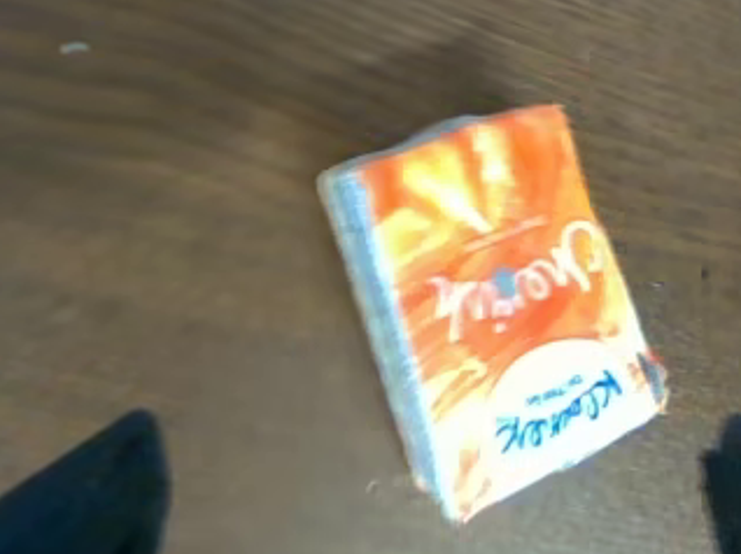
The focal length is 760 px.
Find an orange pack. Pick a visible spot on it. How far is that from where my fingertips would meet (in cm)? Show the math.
Where the fingertips would meet: at (432, 454), depth ≈ 9.5 cm
Orange pack: at (520, 373), depth ≈ 15.3 cm
Forward = object depth - fingertip depth = 15.3 - 9.5 = 5.8 cm
Right of the fingertips ≈ 1.8 cm
Down from the fingertips ≈ 0.5 cm
Distance = √(forward² + right² + down²) = √(5.8² + 1.8² + 0.5²) = 6.1 cm
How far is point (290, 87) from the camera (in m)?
0.176
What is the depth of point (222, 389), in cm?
16.3
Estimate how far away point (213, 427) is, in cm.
16.2
